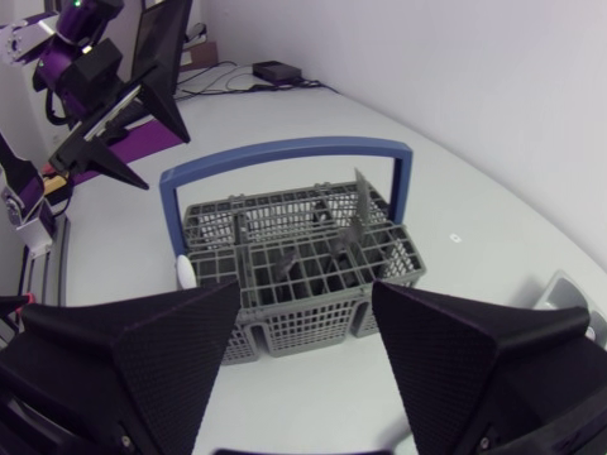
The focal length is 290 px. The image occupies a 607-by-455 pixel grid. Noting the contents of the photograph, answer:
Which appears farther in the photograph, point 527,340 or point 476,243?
point 476,243

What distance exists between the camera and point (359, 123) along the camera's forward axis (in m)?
0.756

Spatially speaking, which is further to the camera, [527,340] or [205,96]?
[205,96]

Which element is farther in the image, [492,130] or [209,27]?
[209,27]

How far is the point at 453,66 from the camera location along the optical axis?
0.550 meters

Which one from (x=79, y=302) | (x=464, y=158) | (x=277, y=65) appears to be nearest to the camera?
(x=79, y=302)

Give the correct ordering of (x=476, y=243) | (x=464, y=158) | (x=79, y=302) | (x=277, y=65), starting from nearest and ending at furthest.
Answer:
(x=79, y=302)
(x=476, y=243)
(x=464, y=158)
(x=277, y=65)

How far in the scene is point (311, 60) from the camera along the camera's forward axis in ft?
3.352

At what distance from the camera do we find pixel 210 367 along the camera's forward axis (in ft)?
0.276

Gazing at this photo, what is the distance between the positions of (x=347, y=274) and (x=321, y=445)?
0.598 feet

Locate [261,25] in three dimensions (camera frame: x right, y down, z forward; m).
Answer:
(-0.231, -1.060, 1.236)

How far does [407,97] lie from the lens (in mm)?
720

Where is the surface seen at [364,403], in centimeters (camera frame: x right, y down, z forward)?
(6.4, 19.0, 26.2)

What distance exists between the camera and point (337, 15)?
0.786 meters

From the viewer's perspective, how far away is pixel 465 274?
15.07 inches

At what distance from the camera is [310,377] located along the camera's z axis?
28.8 cm

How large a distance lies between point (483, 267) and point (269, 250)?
34.4 cm

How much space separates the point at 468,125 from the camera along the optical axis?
1.936ft

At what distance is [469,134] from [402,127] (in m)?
0.208

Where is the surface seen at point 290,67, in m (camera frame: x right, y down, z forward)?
(-0.057, -0.650, 1.042)

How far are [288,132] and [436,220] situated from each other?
0.433 m

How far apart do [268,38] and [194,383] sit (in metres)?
1.531

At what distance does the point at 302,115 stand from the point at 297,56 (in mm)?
508
